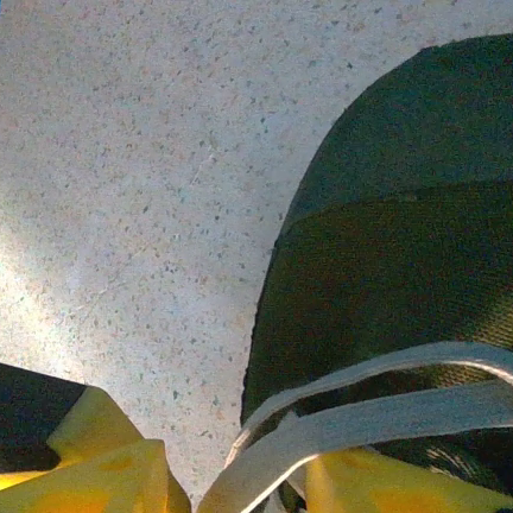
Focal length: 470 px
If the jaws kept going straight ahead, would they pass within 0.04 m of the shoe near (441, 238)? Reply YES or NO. NO
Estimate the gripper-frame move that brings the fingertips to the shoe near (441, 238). right: 0.047 m, up: 0.036 m, forward: 0.031 m
